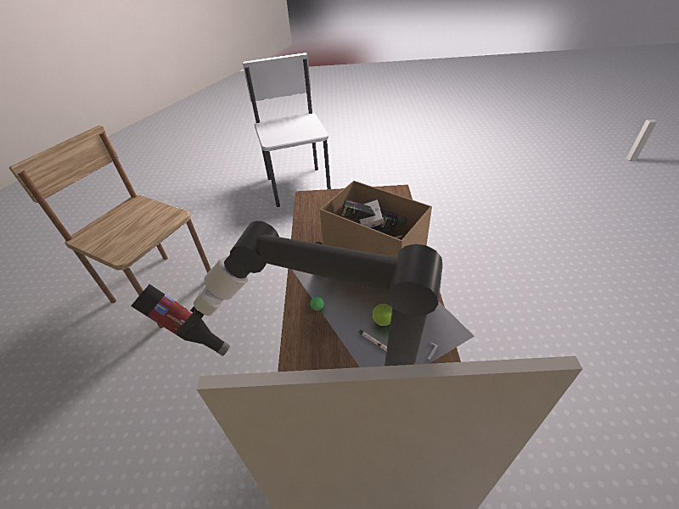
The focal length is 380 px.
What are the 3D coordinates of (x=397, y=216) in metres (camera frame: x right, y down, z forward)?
(0.202, -0.131, 1.306)

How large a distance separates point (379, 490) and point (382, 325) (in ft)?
1.372

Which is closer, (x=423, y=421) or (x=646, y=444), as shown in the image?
(x=423, y=421)

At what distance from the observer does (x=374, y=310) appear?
1.120 meters

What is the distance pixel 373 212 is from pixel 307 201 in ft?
1.572

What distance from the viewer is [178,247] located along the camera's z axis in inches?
94.52

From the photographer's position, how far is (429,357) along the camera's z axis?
41.04 inches

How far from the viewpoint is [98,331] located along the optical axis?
1945 mm

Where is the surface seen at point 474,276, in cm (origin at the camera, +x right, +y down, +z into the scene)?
(75.1, 12.5, 208.5)

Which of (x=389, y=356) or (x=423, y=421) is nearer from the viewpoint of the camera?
(x=423, y=421)

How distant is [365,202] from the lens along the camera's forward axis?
4.453 feet

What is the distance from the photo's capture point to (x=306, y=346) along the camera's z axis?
3.605 ft

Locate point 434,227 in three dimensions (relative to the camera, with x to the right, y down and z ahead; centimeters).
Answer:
(61.2, -17.1, 241.1)

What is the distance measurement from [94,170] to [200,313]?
4.704ft

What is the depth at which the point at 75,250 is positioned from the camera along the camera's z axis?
1744 mm

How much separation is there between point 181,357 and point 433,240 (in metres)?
1.550

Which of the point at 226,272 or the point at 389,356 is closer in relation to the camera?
the point at 389,356

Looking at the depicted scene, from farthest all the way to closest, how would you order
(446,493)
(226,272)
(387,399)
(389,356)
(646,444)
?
(646,444) → (446,493) → (226,272) → (389,356) → (387,399)

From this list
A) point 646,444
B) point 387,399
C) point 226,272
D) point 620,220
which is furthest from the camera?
point 620,220

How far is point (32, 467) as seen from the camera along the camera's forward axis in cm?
147.4

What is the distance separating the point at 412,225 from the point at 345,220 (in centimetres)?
25.7

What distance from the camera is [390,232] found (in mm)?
1295

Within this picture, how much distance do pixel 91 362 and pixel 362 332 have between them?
1.474 metres
